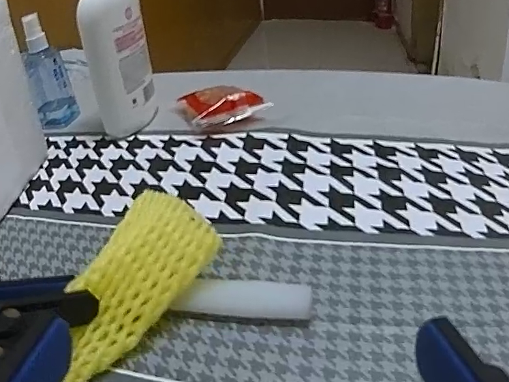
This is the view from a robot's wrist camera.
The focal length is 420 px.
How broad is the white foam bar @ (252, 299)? ~0.8 inches
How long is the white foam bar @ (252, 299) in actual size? ~2.5 inches
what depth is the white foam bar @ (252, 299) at ~7.9 inches
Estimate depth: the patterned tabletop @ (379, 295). ~8.2 inches
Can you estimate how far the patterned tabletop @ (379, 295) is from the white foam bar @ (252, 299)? ~2.6 inches
